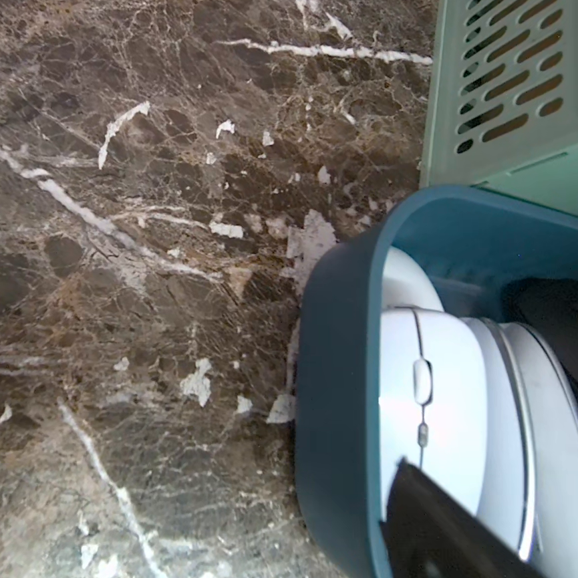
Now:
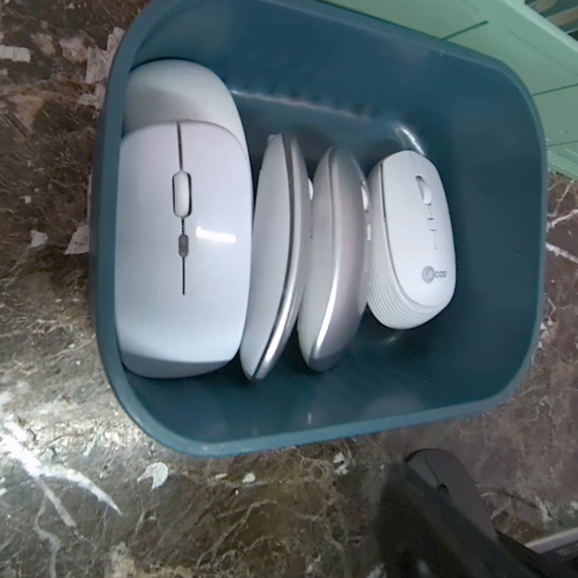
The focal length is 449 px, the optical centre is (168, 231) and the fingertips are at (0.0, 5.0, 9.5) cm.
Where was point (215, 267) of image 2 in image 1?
[451, 459]
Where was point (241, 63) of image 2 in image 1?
[448, 252]
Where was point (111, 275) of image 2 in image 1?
[375, 464]
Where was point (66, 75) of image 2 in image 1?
[271, 250]
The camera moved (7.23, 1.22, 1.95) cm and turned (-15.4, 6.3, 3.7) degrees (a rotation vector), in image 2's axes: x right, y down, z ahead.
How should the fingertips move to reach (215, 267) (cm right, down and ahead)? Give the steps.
Match in image 1: (451, 459)
Lens distortion: small
With the camera's turn undone = (451, 459) rotated by (15.4, -6.3, -3.7) degrees = (375, 300)
Disparity in x = 375 - 215 = 160 px
Pixels from centre = 375 - 168 = 207 px
Depth = (focal length × move right - pixels from centre × move ahead) / disparity = (449 × 7.23 - 207 × 1.95) / 160 = (3246.27 - 403.65) / 160 = 2842.62 / 160 = 17.8 cm
Right of the camera = (x - centre x) × depth / focal length = (215 - 168) × 17.8 / 449 = 1.9 cm
Down from the camera = (y - centre y) × depth / focal length = (267 - 231) × 17.8 / 449 = 1.4 cm
From the fingertips = (right, down, depth) - fingertips = (1.9, 1.4, 17.8) - (0.0, 5.0, 9.5) = (1.9, -3.6, 8.3) cm
If I closed now, would that point be between the fingertips? no
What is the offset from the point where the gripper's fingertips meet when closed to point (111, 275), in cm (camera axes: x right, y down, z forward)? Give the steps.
Match in image 1: (375, 464)
Lens distortion: small
With the camera's turn undone = (375, 464) rotated by (15.4, -6.3, -3.7) degrees = (312, 310)
Disparity in x = 312 - 111 = 201 px
Pixels from centre = 312 - 168 = 144 px
Depth = (focal length × move right - pixels from centre × move ahead) / disparity = (449 × 7.23 - 144 × 1.95) / 201 = (3246.27 - 280.8) / 201 = 2965.47 / 201 = 14.8 cm
Right of the camera = (x - centre x) × depth / focal length = (111 - 168) × 14.8 / 449 = -1.9 cm
Down from the camera = (y - centre y) × depth / focal length = (275 - 231) × 14.8 / 449 = 1.5 cm
From the fingertips = (right, down, depth) - fingertips = (-1.9, 1.5, 14.8) - (0.0, 5.0, 9.5) = (-1.9, -3.5, 5.3) cm
If I closed now, would that point be between the fingertips? no
